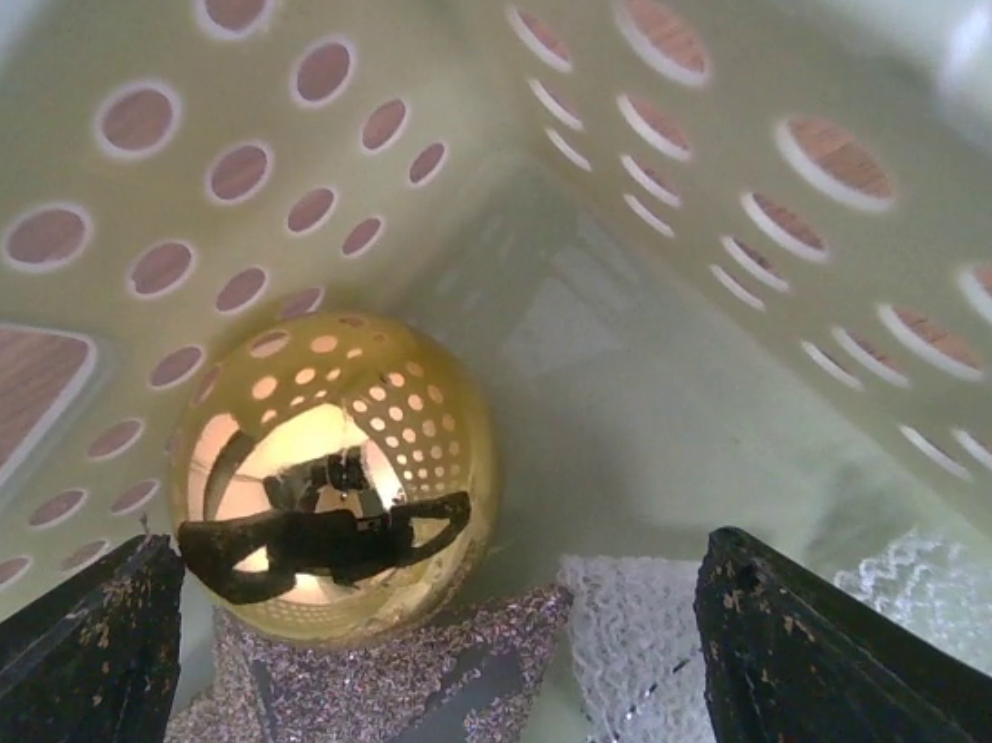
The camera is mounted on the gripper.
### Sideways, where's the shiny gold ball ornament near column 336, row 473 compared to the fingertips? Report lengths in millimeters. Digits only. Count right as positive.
-13

